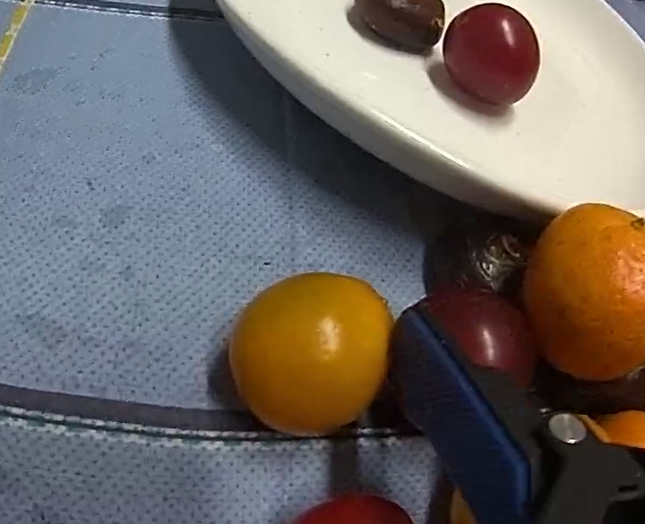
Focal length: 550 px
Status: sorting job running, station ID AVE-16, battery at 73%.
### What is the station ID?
AVE-16

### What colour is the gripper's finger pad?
Dark blue

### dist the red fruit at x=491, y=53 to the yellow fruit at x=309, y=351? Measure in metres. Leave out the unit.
0.140

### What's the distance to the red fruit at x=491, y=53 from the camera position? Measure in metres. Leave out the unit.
0.192

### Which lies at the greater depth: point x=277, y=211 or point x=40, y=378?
point x=277, y=211

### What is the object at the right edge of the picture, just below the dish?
It is an orange citrus fruit, like a mandarin.

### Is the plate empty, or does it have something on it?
It has a couple of small round items on it.

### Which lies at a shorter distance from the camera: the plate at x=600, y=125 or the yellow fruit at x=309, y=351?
yellow fruit

